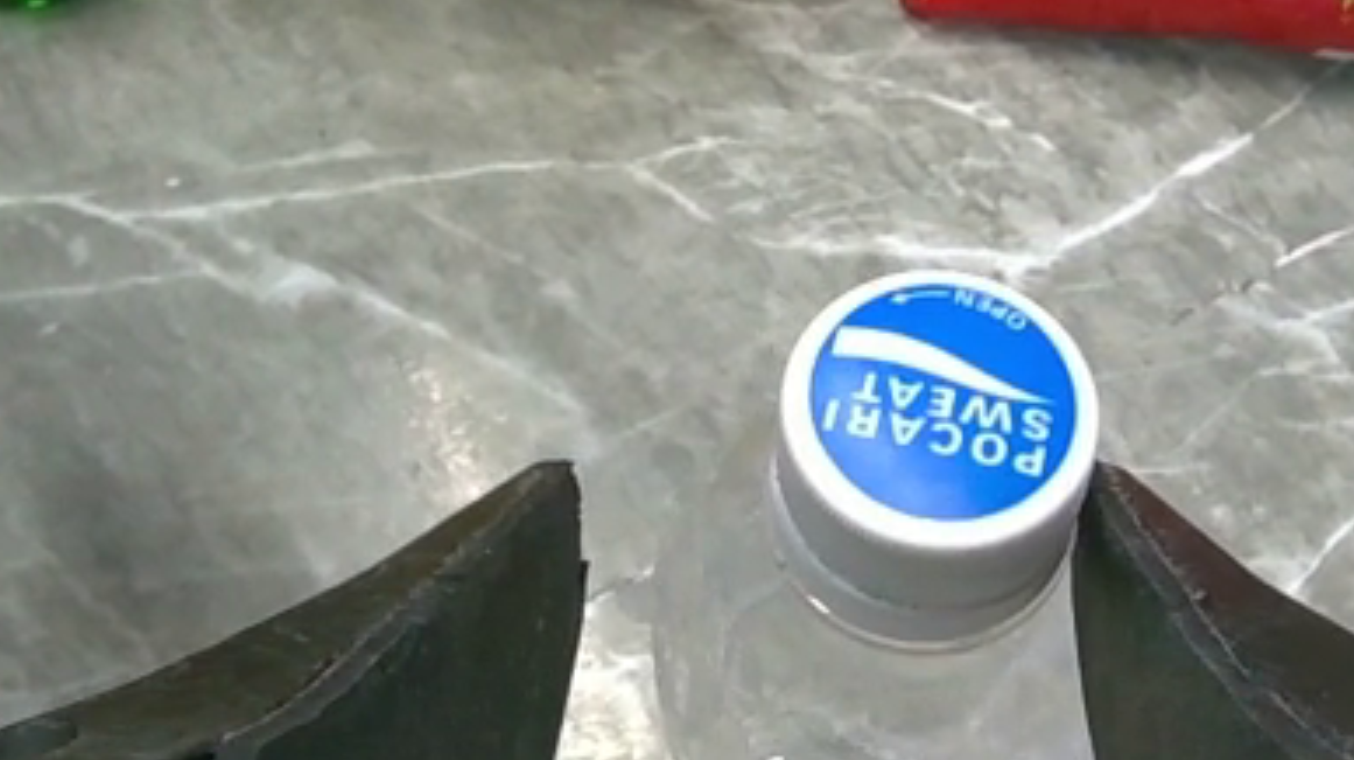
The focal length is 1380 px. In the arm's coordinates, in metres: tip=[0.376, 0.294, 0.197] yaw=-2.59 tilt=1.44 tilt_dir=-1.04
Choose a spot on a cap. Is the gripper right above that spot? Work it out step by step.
Cap: at (939, 404)
Spot straight below the gripper: (816, 507)
Offset right in the image ≈ 0.014 m
Offset up in the image ≈ 0.015 m
Image right, in the arm's axes = (cos(yaw), sin(yaw)) = (cos(-2.59), sin(-2.59)) = (-0.852, -0.524)
Image up, in the arm's axes = (-sin(yaw), cos(yaw)) = (0.524, -0.852)
Move = offset right × image right + offset up × image up = 0.014 × (-0.852, -0.524) + 0.015 × (0.524, -0.852) = (-0.004, -0.020) m
New position = tip + move = (0.376, 0.294) + (-0.004, -0.020) = (0.372, 0.274) m
Distance to move = √((-0.004)² + (-0.020)²) = 0.02040 m
Lined up (within 0.02 m)? 0.02040 ≥ 0.02, so no
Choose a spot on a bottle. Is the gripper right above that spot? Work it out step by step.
Bottle: at (900, 534)
Spot straight below the gripper: (816, 507)
Offset right in the image ≈ 0.009 m
Offset up in the image ≈ -0.002 m
Image right, in the arm's axes = (cos(yaw), sin(yaw)) = (cos(-2.59), sin(-2.59)) = (-0.852, -0.524)
Image up, in the arm's axes = (-sin(yaw), cos(yaw)) = (0.524, -0.852)
Move = offset right × image right + offset up × image up = 0.009 × (-0.852, -0.524) + (-0.002) × (0.524, -0.852) = (-0.009, -0.003) m
New position = tip + move = (0.376, 0.294) + (-0.009, -0.003) = (0.367, 0.291) m
Distance to move = √((-0.009)² + (-0.003)²) = 0.009 m
Lined up (within 0.02 m)? 0.009 < 0.02, so yes
